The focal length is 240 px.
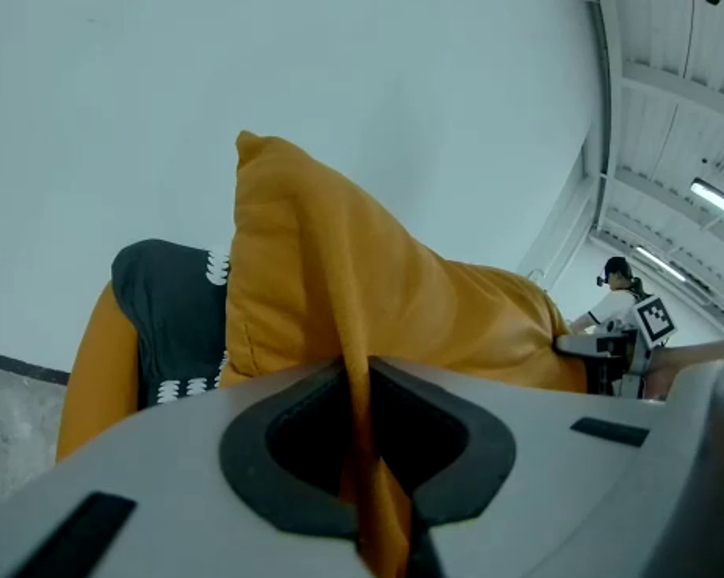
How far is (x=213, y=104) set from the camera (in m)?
0.29

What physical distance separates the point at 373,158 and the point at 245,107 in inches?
12.64

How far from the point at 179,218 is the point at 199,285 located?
142mm

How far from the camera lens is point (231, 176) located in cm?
38.6

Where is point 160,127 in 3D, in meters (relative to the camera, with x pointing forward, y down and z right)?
(0.263, -0.260, -0.346)

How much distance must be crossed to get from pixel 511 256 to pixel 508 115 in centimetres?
94.0

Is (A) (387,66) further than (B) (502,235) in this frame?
No

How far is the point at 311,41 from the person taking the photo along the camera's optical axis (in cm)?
29.0

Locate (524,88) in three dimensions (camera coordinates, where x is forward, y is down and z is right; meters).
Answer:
(0.639, -0.777, 0.682)

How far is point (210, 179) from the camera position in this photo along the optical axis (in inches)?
14.48

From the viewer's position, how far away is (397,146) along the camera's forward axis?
0.54 metres

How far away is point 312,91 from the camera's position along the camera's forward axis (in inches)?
14.10

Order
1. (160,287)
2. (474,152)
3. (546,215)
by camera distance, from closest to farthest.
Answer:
(160,287), (474,152), (546,215)

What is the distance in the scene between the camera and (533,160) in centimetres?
94.4

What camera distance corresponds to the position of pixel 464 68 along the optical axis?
47.5 centimetres

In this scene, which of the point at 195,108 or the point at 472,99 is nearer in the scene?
the point at 195,108

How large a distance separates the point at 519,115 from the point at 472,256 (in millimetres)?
679

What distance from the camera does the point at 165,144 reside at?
0.28m

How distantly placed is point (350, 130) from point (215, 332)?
547 mm

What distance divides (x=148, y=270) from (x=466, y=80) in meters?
0.95

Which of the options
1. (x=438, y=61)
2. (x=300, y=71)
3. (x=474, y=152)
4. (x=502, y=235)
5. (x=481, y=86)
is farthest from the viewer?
(x=502, y=235)

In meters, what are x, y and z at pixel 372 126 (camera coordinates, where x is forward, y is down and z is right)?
(0.469, -0.378, 0.027)

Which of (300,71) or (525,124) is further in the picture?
(525,124)
